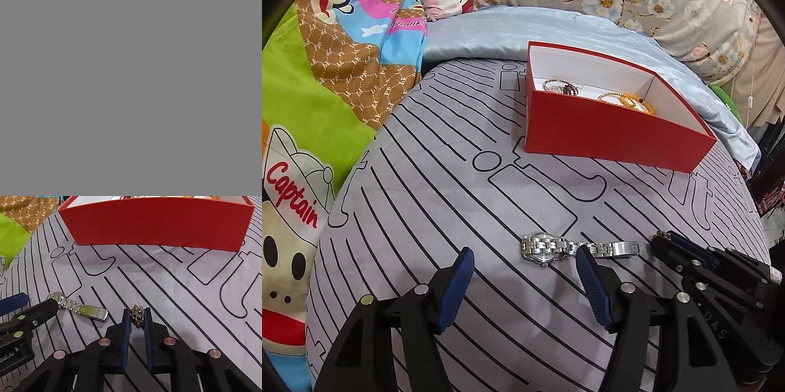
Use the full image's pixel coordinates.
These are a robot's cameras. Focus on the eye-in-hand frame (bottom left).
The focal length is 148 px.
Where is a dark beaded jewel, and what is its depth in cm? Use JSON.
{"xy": [136, 315], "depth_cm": 12.7}
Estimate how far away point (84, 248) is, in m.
0.20
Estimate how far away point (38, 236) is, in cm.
25.9
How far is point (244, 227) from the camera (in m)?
0.12
